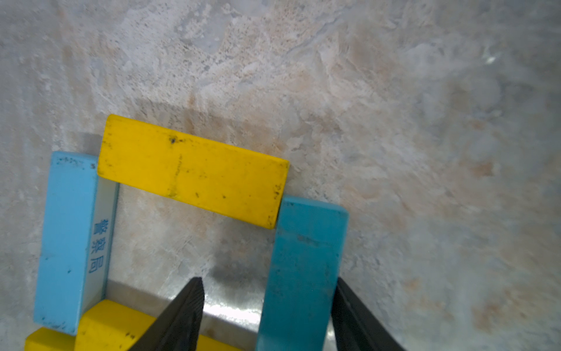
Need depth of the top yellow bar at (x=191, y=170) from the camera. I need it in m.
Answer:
Somewhere near 0.091 m.
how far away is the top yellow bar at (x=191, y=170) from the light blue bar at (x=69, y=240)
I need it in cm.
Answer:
It's about 7.6 cm.
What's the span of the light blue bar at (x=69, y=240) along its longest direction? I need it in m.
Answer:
Around 0.089 m long.
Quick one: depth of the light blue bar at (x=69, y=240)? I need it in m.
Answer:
I'd estimate 0.101 m.
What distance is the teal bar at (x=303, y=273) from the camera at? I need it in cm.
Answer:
About 8.6 cm from the camera.
